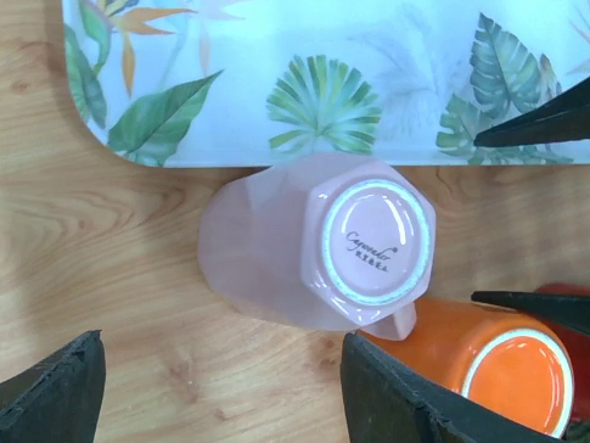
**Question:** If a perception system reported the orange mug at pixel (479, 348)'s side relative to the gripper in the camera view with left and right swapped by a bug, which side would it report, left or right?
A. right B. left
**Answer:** B

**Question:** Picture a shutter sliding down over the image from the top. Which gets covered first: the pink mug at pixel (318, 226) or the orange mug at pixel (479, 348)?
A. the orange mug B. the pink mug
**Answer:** B

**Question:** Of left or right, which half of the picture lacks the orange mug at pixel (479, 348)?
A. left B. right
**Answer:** A

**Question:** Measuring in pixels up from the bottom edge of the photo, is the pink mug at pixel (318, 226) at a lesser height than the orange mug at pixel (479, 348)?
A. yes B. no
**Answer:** B

